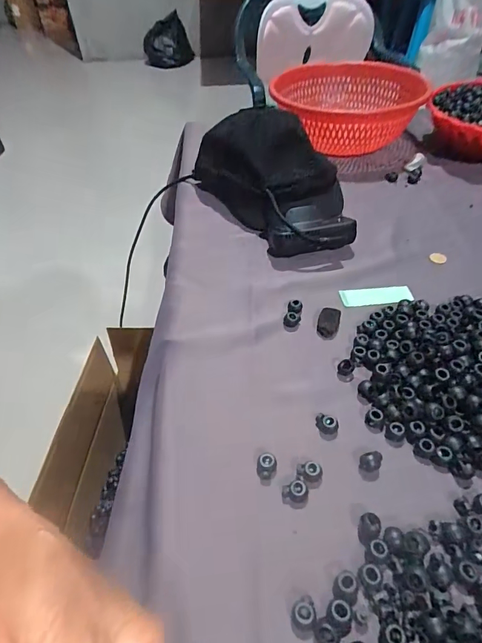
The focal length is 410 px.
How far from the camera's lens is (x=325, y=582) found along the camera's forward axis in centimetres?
27.0

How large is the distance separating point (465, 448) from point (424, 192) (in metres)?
0.414

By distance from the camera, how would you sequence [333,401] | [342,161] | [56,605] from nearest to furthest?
1. [56,605]
2. [333,401]
3. [342,161]

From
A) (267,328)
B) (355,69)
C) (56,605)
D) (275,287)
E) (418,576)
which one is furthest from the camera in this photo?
(355,69)

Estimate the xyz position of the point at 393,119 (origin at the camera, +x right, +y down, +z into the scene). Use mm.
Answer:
(229, -304, 621)

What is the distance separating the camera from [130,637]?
19.1cm

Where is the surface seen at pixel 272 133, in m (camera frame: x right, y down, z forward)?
(0.040, -0.234, 0.513)

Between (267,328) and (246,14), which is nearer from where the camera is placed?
(267,328)

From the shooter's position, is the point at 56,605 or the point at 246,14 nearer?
the point at 56,605

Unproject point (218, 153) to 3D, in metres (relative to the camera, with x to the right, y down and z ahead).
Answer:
(-0.033, -0.242, 0.593)

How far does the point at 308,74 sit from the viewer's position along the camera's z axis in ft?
2.504

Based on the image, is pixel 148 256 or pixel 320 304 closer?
pixel 320 304

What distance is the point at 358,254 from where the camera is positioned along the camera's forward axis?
0.512m

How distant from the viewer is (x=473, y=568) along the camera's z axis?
0.270 meters

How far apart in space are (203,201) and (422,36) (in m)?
1.960

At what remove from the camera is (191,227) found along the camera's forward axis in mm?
584

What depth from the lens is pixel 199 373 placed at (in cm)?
39.8

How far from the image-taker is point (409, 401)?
352 millimetres

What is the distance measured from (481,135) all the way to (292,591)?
0.654 m

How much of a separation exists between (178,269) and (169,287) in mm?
32

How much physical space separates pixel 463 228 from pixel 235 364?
0.371m

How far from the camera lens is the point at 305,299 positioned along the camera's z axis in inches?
18.13

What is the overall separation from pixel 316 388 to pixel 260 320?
0.332 feet
